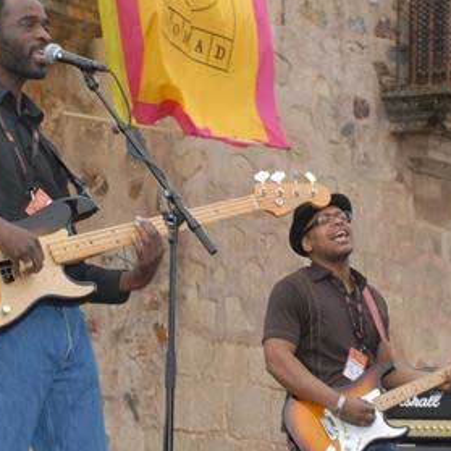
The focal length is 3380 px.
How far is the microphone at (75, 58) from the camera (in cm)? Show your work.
Edges: (43, 49), (108, 69)
Real size across the view ≈ 21.3 cm
Apparent size = √((108 − 43)² + (69 − 49)²) = 68 px
Distance = focal length × real size ÷ apparent size = 3380 × 21.3 ÷ 68 = 1058.7 cm
